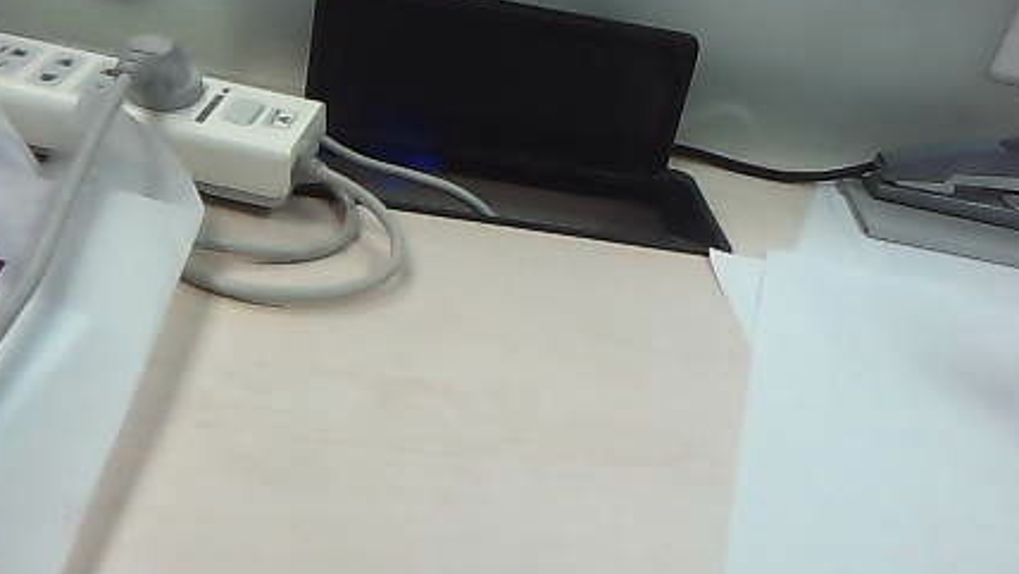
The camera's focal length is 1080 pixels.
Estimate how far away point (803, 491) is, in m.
0.43
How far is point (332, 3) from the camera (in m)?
0.61
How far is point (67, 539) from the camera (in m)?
0.32
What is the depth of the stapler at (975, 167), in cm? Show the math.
True size ≈ 5.0 cm
Edge pixels: (965, 217), (981, 140)
Apparent size = √((981 - 965)² + (217 - 140)²) = 79 px
Depth = focal length · true size / apparent size = 1080 · 5.0 / 79 = 68.4 cm
